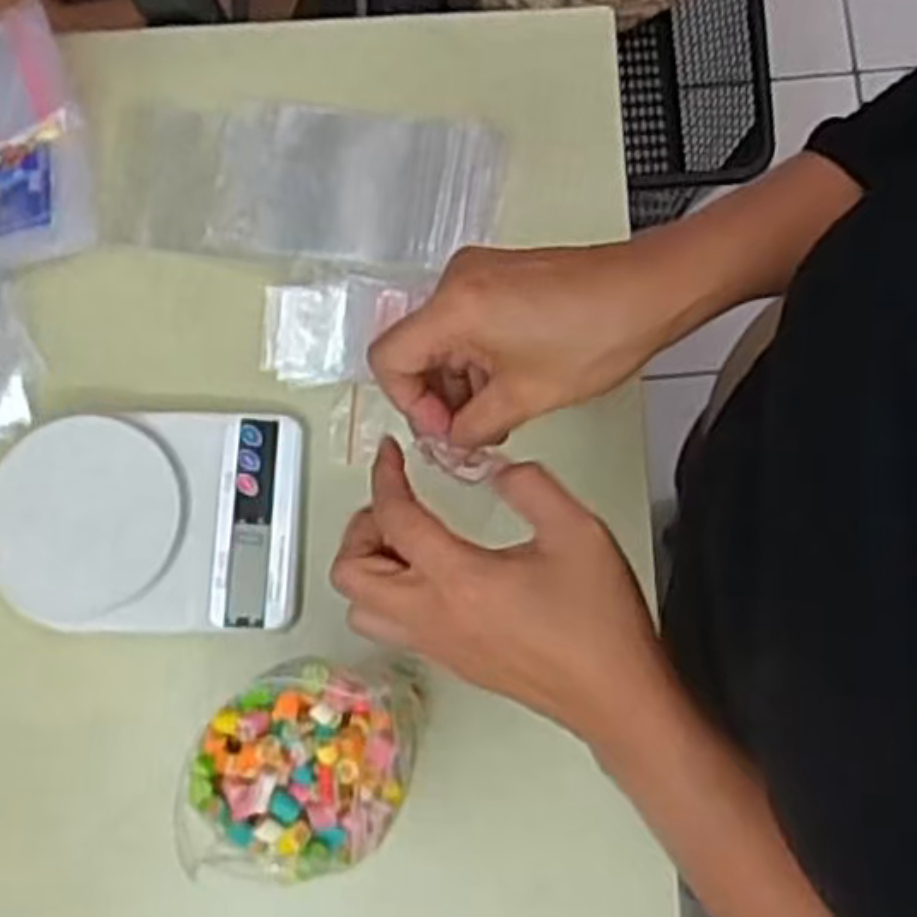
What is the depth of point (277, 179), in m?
0.71
